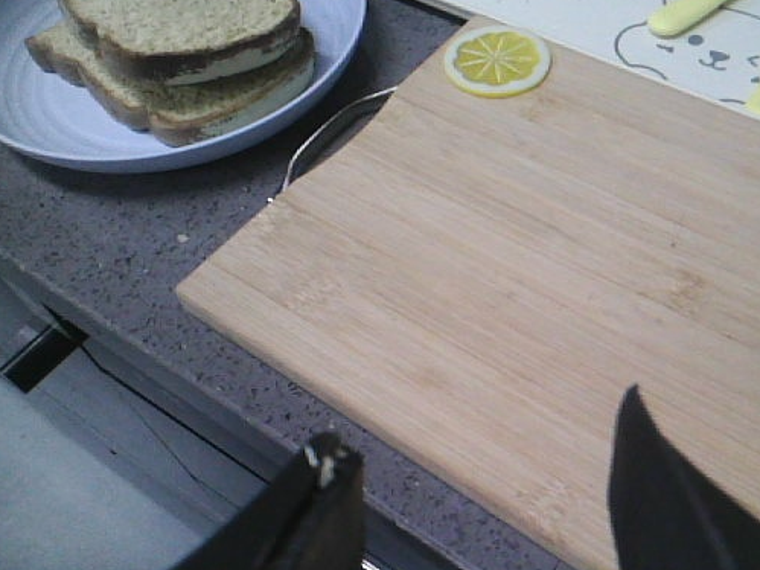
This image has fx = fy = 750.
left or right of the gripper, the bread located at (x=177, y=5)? Left.
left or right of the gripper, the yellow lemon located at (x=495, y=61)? Right.
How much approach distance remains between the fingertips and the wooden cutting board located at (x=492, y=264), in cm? 21.6 centimetres.
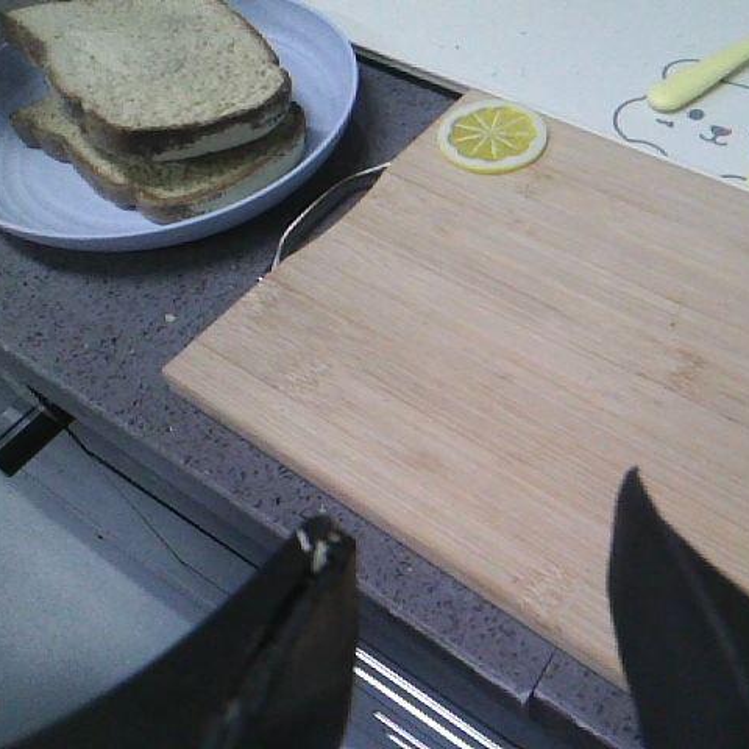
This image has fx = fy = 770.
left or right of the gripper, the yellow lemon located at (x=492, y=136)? Right.
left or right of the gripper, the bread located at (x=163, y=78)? Left.
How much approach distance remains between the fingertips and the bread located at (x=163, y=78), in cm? 31.0 centimetres.
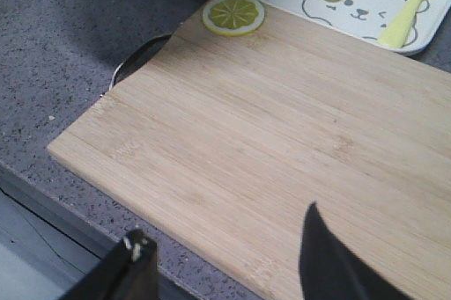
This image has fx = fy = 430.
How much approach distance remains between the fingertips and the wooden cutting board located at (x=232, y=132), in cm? 21.5 centimetres.
